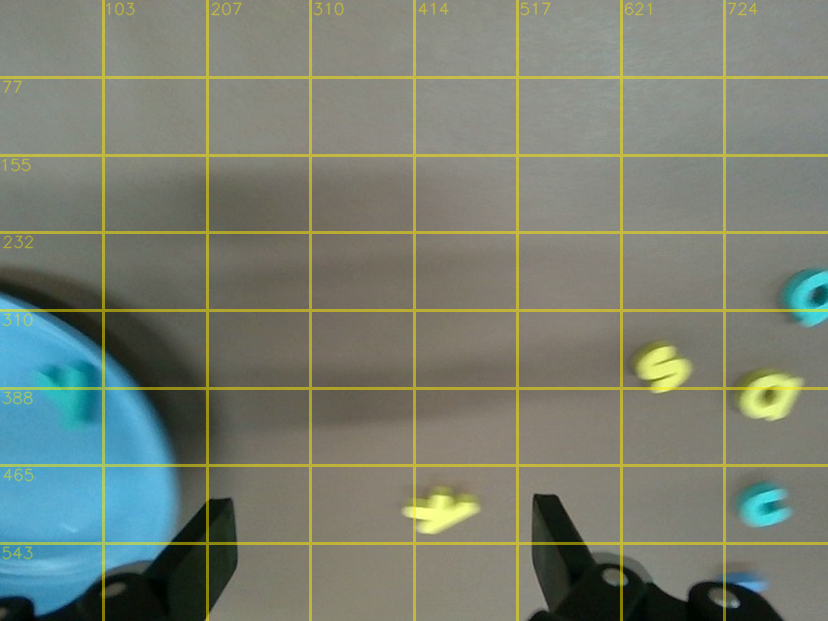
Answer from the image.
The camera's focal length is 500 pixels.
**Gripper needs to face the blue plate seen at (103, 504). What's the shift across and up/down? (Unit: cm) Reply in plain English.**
16.2 centimeters left and 5.1 centimeters down, roughly.

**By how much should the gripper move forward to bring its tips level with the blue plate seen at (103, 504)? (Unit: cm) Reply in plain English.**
Approx. 10.3 centimeters.

